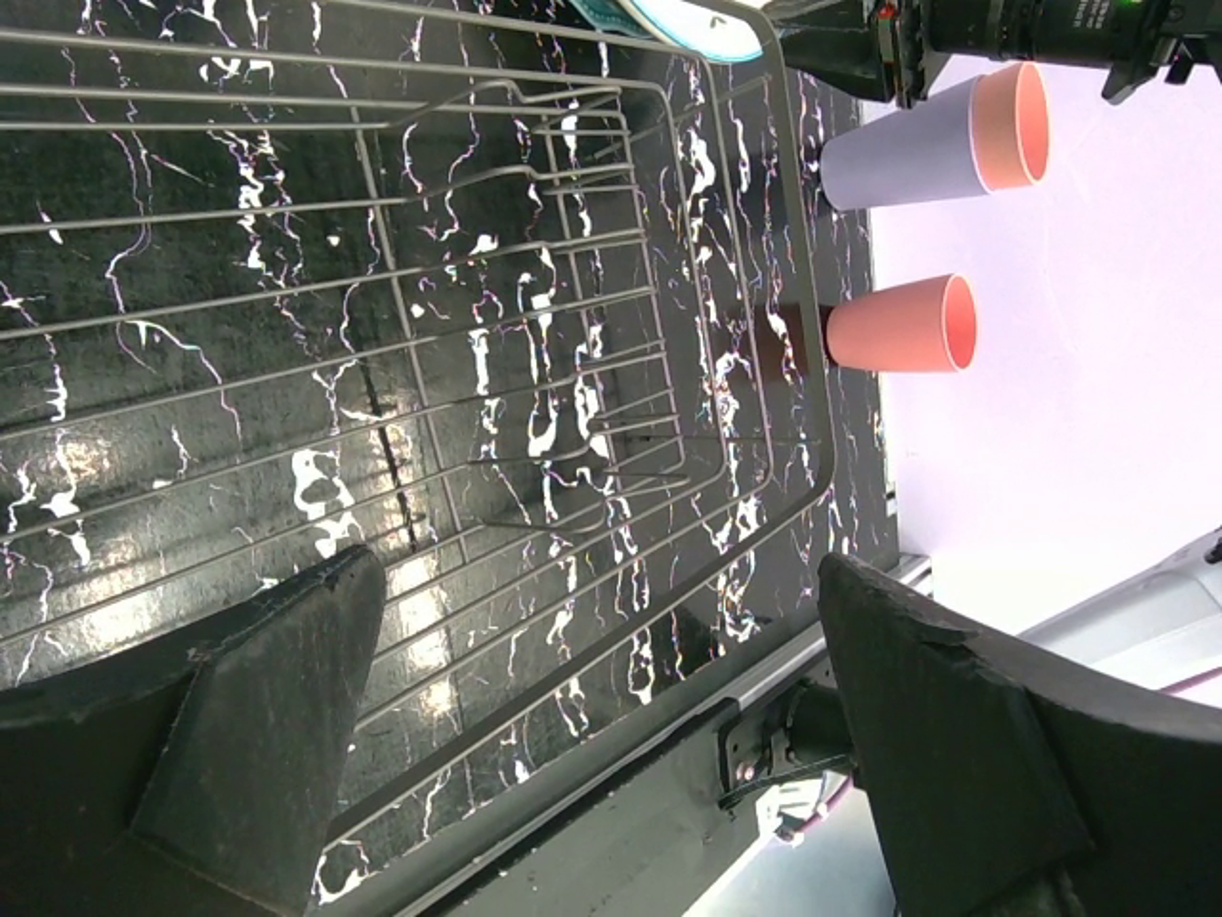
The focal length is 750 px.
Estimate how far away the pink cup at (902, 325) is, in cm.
60.2
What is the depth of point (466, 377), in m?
0.377
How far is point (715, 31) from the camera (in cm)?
39.3
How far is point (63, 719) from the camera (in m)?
0.061
